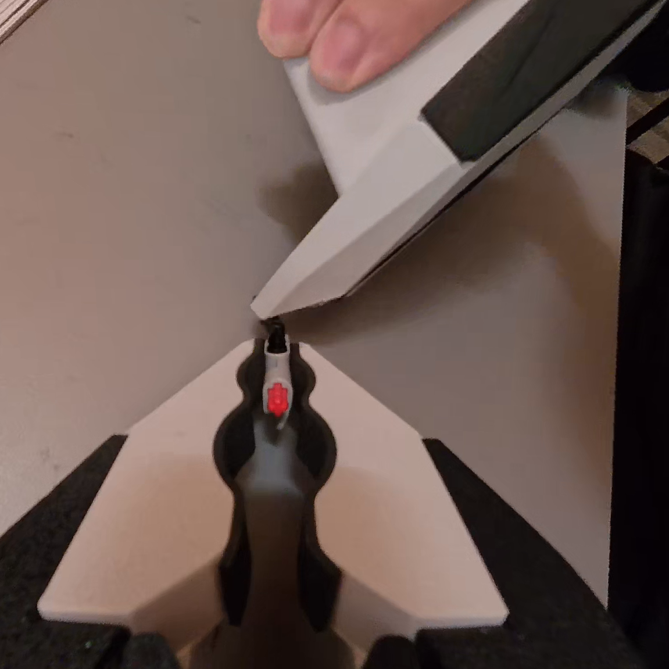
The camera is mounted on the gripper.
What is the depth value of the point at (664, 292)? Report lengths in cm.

The depth is 31.9 cm.

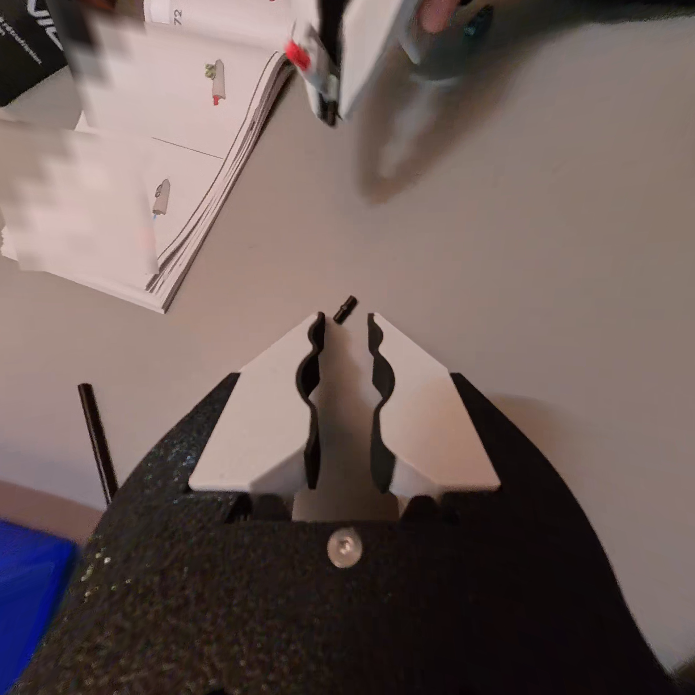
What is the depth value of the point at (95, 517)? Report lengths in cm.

The depth is 14.1 cm.

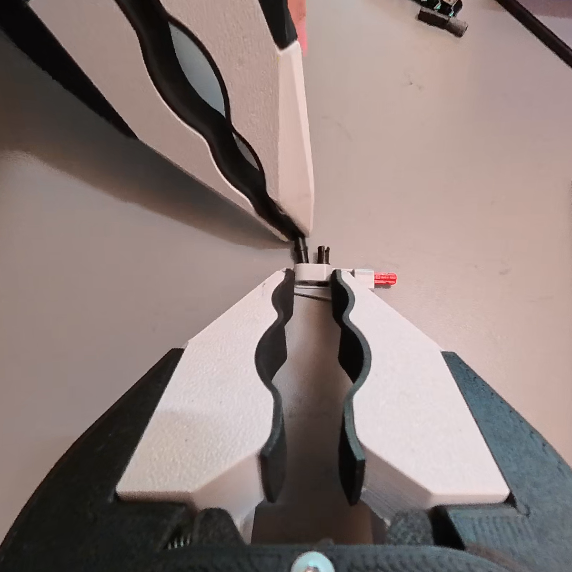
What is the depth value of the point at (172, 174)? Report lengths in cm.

The depth is 17.5 cm.

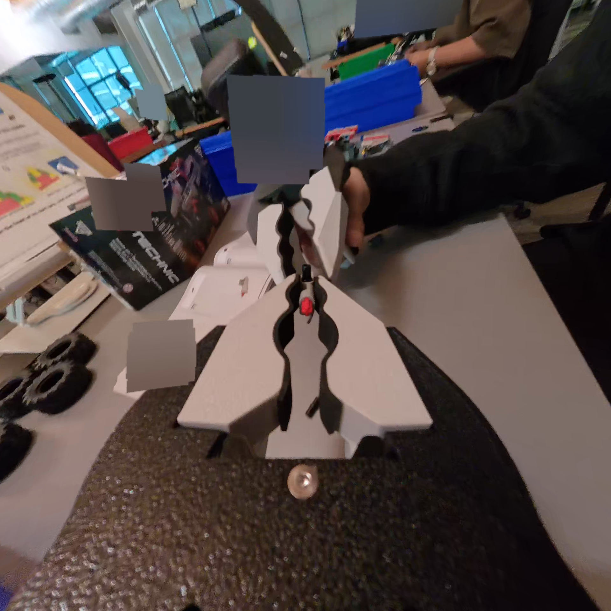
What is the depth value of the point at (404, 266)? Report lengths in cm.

The depth is 28.0 cm.

